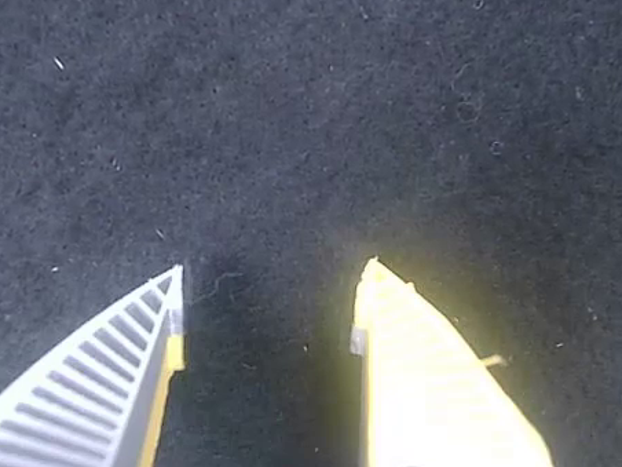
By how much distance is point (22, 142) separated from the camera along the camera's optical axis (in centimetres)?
12.5

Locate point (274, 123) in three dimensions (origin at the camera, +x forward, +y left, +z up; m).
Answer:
(0.133, 0.008, 0.024)

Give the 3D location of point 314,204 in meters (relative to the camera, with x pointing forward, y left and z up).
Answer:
(0.136, -0.001, 0.006)

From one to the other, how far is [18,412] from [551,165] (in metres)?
0.119

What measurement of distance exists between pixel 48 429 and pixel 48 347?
2.05 inches

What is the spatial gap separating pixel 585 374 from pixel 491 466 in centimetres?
8.0

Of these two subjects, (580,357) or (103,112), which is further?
(580,357)

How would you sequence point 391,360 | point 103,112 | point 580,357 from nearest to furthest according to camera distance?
point 391,360 → point 103,112 → point 580,357

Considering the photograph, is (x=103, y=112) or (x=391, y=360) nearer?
(x=391, y=360)

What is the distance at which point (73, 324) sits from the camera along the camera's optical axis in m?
0.129

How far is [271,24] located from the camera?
13.2cm

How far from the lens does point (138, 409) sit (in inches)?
3.49

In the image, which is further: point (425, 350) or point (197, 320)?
point (197, 320)

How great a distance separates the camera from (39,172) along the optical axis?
0.126 metres

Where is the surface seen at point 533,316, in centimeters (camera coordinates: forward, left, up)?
(14.8, -5.0, -1.8)

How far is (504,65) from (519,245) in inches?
1.59

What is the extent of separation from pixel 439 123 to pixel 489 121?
1.1 centimetres

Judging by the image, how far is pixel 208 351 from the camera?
0.135 metres

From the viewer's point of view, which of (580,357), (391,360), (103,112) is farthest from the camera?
(580,357)

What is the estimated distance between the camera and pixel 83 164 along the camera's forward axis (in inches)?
5.00

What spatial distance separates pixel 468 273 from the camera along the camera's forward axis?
5.68 inches

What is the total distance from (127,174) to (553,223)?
95 millimetres

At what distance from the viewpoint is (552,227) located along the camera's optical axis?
147mm
